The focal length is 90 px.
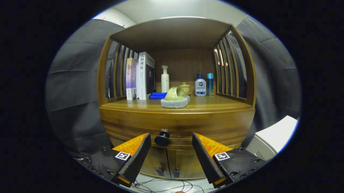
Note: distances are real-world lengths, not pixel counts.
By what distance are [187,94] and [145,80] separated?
229 millimetres

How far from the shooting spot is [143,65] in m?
0.366

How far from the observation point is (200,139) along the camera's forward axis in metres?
0.121

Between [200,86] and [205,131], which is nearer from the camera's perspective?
[205,131]

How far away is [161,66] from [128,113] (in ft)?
1.466

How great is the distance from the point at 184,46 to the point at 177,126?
54.0cm

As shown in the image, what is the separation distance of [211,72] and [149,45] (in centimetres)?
44.7

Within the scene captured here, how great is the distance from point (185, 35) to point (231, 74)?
316 millimetres

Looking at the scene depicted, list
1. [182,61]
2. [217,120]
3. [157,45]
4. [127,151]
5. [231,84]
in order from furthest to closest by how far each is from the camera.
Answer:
[182,61], [157,45], [231,84], [217,120], [127,151]

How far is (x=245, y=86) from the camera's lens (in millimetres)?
233

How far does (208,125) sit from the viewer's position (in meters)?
0.208

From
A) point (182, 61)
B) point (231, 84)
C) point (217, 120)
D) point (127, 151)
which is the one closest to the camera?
point (127, 151)

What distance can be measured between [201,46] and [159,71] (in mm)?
348

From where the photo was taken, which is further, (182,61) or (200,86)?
(182,61)

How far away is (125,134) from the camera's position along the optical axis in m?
0.242

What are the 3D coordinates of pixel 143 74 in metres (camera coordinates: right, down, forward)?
(-0.141, -0.134, 0.374)

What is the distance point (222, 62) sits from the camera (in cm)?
37.0

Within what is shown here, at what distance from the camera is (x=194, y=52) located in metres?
0.504

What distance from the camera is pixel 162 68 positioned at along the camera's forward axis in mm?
461

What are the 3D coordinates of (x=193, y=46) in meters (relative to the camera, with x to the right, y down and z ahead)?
(0.127, -0.397, 0.454)

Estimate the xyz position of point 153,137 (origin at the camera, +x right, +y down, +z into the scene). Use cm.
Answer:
(-6.1, 12.2, 22.9)

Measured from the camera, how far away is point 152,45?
1.441 ft

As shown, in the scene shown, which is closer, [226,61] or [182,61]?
[226,61]
